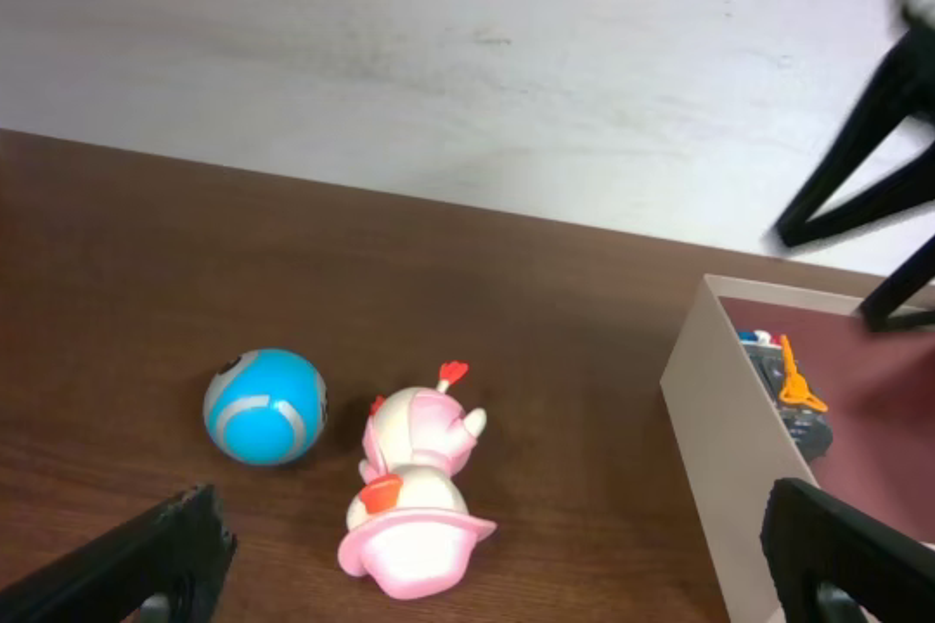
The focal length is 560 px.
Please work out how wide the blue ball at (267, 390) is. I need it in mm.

roughly 56 mm

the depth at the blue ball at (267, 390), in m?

Around 0.266 m.

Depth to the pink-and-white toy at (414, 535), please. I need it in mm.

Roughly 227 mm.

